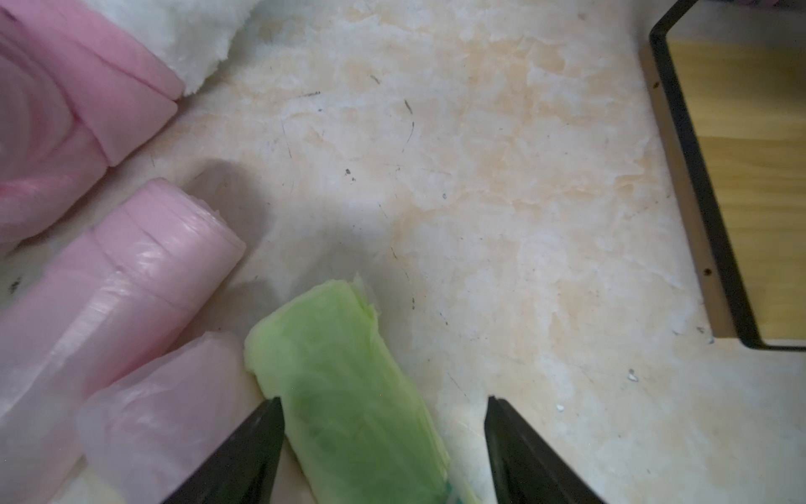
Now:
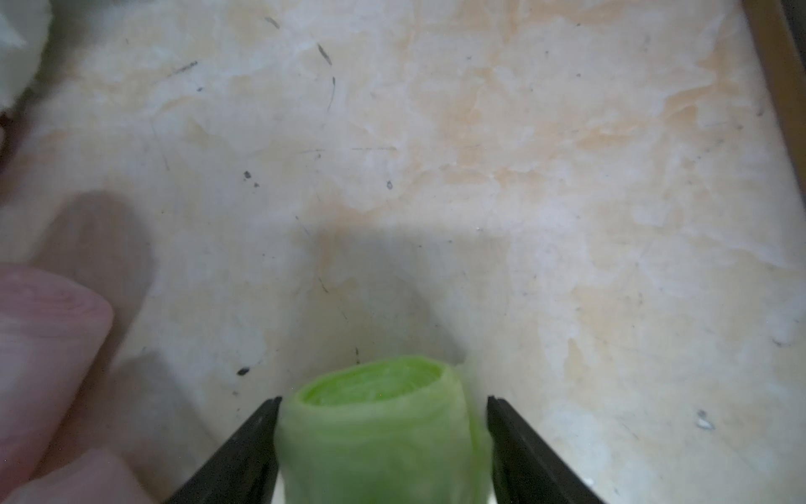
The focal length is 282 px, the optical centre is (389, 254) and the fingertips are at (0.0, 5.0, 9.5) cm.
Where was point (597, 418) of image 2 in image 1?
[568, 366]
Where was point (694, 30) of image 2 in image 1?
[633, 142]
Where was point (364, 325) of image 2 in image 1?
[420, 284]
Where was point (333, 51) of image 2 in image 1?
[414, 106]
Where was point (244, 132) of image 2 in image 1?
[348, 143]
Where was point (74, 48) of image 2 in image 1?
[230, 63]
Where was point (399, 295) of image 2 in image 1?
[445, 267]
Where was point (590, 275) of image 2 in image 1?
[567, 274]
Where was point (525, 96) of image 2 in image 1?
[533, 158]
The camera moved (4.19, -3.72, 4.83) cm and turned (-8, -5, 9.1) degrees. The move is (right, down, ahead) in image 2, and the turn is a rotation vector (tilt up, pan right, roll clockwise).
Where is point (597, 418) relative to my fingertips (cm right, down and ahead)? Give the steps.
In image 1: (568, 366)
Lens distortion: small
With the camera's turn undone = (568, 366) rotated by (8, 5, -9.1) degrees = (610, 296)
Parallax in y = 296 - 418 = -122 px
Pixels from centre = 296 - 254 = 42 px
Depth = (focal length * move down - pixels from centre * move ahead) / parallax = (282 * (-3.72) - 42 * 4.83) / (-122) = (-1049.04 - 202.86) / (-122) = -1251.9 / (-122) = 10.3 cm
Right of the camera: about 7.7 cm
Down from the camera: about 5.7 cm
From the fingertips = (right, down, depth) - fingertips = (7.7, 5.7, 10.3) - (0.0, 5.0, 9.5) = (7.7, 0.7, 0.8) cm
Would closing now pinch that exact spot? no
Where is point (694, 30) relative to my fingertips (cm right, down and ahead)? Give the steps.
In image 1: (633, 142)
Lens distortion: small, but non-square pixels can throw off triangulation
Estimated depth: about 11.8 cm
Right of the camera: about 12.8 cm
Down from the camera: about -8.8 cm
From the fingertips = (right, down, depth) - fingertips = (12.8, -8.8, 11.8) - (0.0, 5.0, 9.5) = (12.8, -13.8, 2.3) cm
Would closing now pinch that exact spot? no
